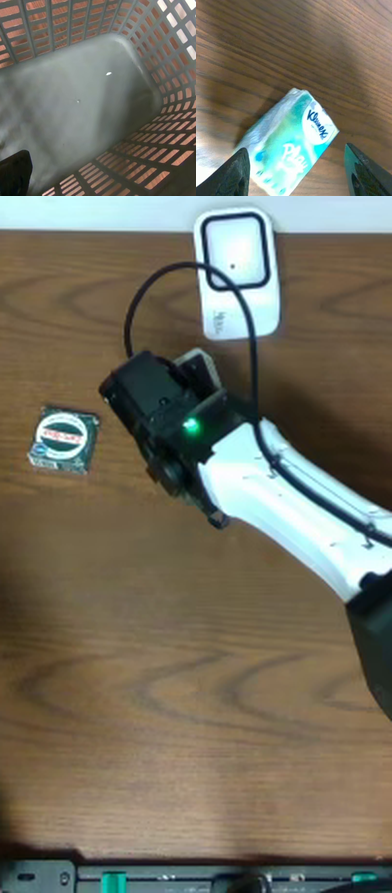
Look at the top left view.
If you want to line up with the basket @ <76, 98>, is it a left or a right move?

Left

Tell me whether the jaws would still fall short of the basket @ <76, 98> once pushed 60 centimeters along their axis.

Nope

